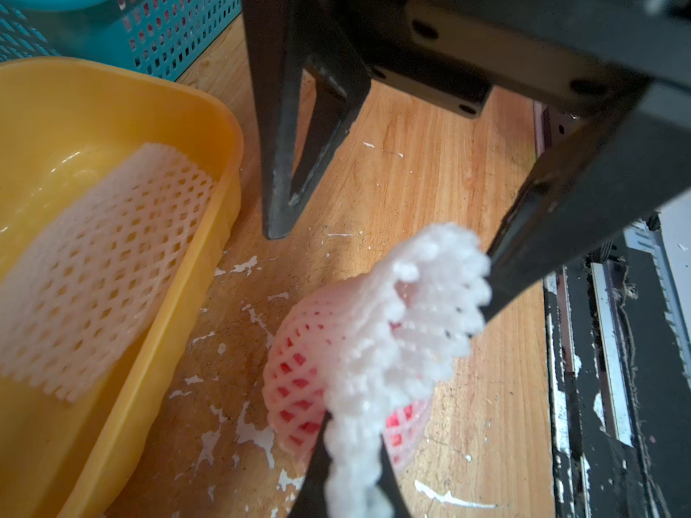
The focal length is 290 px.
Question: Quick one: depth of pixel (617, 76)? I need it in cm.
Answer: 5.1 cm

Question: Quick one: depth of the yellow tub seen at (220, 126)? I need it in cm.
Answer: 20.3 cm

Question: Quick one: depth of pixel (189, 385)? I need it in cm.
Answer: 20.0 cm

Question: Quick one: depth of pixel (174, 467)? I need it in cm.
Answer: 17.9 cm

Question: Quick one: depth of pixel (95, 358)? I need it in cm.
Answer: 18.7 cm

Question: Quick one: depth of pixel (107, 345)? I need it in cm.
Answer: 19.0 cm

